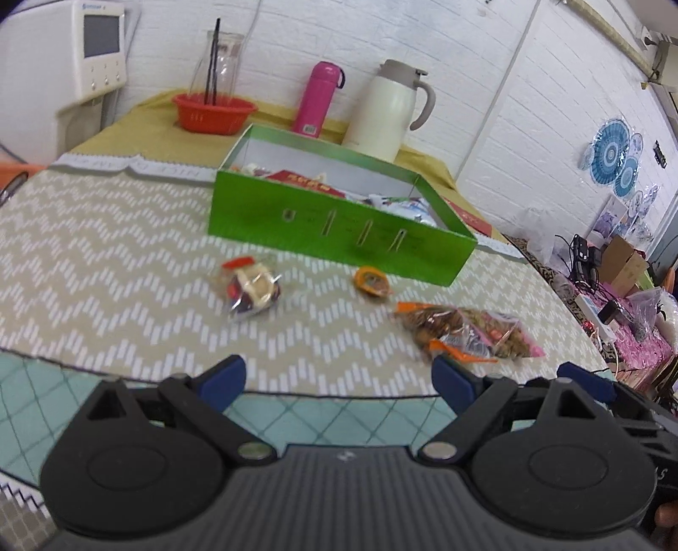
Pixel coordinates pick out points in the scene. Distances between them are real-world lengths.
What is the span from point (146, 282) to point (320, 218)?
6.38 inches

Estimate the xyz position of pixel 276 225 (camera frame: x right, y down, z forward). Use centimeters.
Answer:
(-6.7, -5.3, 28.4)

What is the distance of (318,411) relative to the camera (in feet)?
0.61

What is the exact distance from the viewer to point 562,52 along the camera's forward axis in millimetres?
619

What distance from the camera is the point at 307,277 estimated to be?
286mm

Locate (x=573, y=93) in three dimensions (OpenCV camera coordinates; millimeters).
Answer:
(759, -639, 717)

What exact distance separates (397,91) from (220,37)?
1.258 feet

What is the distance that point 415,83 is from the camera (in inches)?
22.75

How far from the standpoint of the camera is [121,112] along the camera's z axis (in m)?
0.54

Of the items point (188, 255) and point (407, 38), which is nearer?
point (188, 255)

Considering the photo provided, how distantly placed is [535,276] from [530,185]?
58.9 centimetres

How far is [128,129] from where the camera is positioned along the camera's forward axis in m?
0.43

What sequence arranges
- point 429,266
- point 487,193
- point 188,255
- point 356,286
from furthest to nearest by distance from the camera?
point 487,193 > point 429,266 > point 356,286 > point 188,255

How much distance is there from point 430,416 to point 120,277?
260 mm

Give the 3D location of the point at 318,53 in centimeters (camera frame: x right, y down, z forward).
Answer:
(-7.3, -52.6, 58.7)

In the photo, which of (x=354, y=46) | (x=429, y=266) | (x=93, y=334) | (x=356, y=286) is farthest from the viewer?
(x=354, y=46)

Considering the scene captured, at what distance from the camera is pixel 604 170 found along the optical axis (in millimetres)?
945

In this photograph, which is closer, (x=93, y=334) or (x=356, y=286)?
(x=93, y=334)

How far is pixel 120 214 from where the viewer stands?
25.4 centimetres

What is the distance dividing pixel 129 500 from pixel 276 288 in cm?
19.6

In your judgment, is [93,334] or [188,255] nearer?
[93,334]

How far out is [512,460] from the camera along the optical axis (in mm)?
52

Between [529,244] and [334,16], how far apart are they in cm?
92.2
